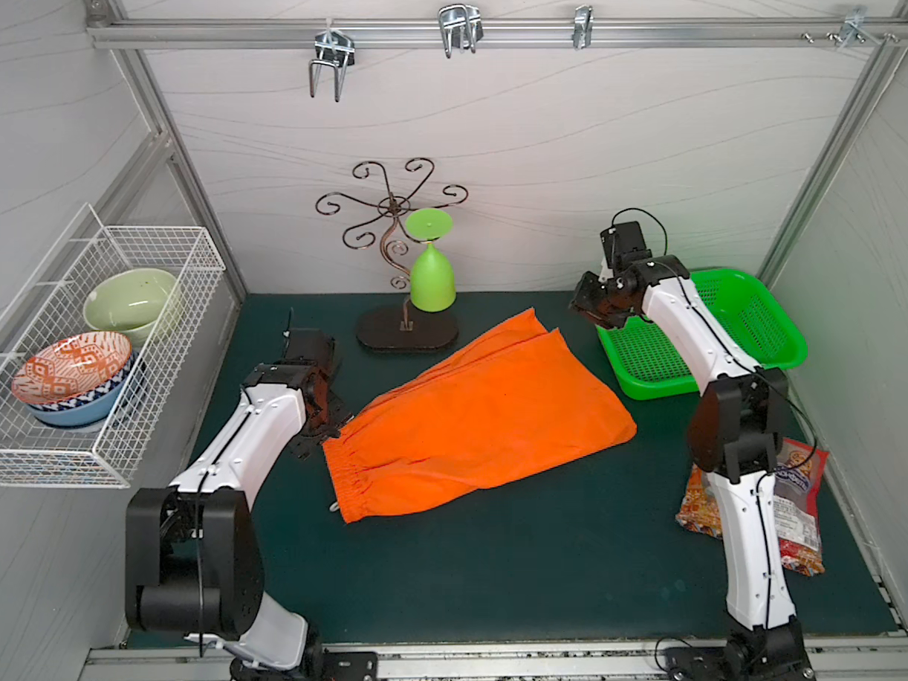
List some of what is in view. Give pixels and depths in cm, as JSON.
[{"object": "green plastic goblet", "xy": [433, 288], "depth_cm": 94.0}, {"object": "dark metal scroll cup stand", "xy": [407, 328], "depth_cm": 115.0}]
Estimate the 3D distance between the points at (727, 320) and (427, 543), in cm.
77.5
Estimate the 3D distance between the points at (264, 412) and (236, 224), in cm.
67.8
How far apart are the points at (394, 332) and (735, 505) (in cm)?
72.8
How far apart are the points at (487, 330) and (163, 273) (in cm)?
61.3
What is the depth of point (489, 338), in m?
1.13
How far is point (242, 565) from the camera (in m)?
0.45
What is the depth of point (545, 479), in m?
0.94
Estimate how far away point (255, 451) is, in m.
0.53
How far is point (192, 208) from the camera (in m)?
1.04
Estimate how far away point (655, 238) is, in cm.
83.5
